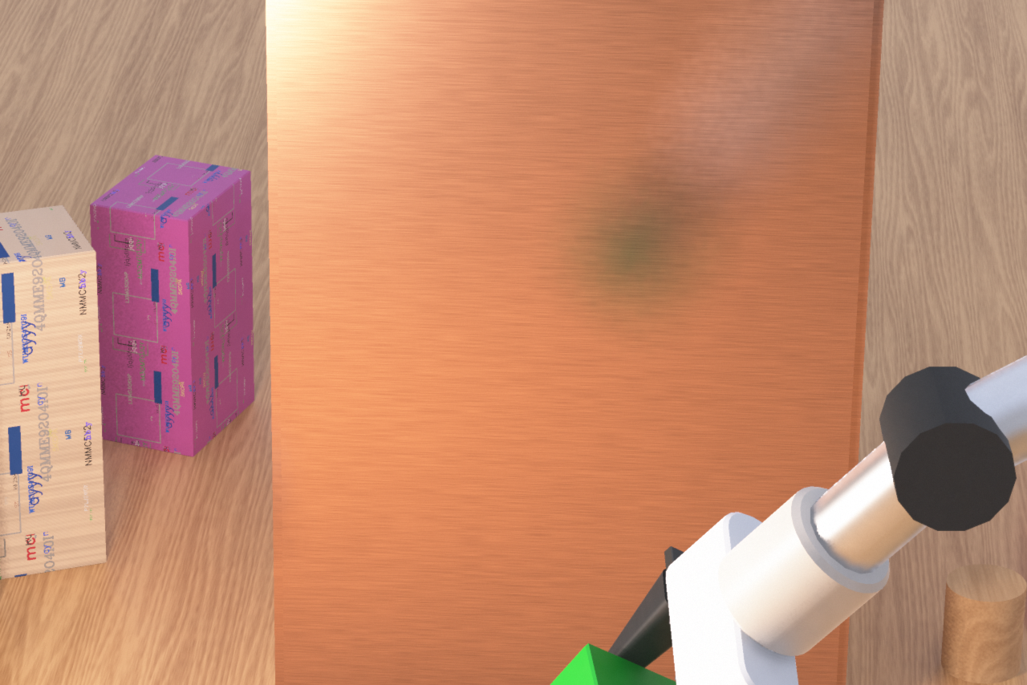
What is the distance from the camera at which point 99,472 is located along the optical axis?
2322 mm

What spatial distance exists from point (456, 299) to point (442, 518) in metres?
0.13

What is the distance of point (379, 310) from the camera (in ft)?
6.87

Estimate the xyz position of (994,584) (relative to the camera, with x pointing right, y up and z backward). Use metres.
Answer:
(0.274, -0.138, -2.227)

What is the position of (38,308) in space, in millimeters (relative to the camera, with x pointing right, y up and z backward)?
(-276, 20, -2265)

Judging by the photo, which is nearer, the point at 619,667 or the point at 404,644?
the point at 619,667

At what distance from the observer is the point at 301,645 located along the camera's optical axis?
218.1 cm

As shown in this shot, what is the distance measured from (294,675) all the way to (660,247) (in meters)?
0.33

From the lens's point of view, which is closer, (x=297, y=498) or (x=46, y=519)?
(x=297, y=498)

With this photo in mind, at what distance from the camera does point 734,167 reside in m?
2.05

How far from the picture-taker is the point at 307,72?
6.688 feet

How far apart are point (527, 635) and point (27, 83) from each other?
3.458 feet

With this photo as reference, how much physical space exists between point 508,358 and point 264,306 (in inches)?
24.37

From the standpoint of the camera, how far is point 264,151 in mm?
2956

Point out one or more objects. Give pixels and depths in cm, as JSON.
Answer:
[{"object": "cylinder", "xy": [983, 623], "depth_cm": 221.4}]

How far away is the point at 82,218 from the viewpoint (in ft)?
9.29

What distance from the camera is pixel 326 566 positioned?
7.085 ft
